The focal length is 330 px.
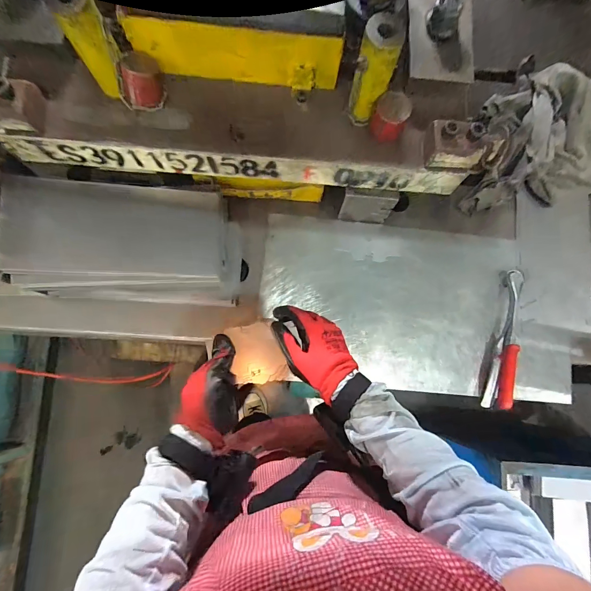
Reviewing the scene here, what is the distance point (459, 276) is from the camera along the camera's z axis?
20.48 inches

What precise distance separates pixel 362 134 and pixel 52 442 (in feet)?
5.44

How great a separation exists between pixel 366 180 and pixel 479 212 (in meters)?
0.23

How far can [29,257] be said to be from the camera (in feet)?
1.45

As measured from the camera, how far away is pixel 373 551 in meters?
0.18

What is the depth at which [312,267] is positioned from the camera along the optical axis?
52.5 centimetres

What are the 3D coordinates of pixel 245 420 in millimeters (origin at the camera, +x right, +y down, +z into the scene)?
(-183, 469, 1187)

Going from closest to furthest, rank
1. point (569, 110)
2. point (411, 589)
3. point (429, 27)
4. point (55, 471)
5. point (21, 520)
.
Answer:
point (411, 589) → point (429, 27) → point (569, 110) → point (21, 520) → point (55, 471)

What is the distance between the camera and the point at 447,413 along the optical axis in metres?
1.40

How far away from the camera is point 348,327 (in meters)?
0.51

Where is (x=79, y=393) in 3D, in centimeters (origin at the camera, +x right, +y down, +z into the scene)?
(-93.1, 42.9, 142.3)

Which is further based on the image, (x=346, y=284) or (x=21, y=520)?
(x=21, y=520)

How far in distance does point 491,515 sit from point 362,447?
0.462 ft

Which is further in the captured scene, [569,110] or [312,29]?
[569,110]

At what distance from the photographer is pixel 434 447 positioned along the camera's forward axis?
0.33 meters

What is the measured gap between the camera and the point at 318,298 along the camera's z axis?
51.4 cm

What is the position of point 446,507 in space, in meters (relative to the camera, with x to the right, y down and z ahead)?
(0.145, 0.204, 0.290)

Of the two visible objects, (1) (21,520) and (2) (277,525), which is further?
(1) (21,520)

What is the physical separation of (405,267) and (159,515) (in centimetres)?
45.0

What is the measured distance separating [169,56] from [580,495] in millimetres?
1593

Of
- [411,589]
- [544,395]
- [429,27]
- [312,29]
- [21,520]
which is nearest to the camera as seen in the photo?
[411,589]

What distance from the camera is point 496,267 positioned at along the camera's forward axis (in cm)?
53.5

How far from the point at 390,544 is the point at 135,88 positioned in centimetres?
49.6
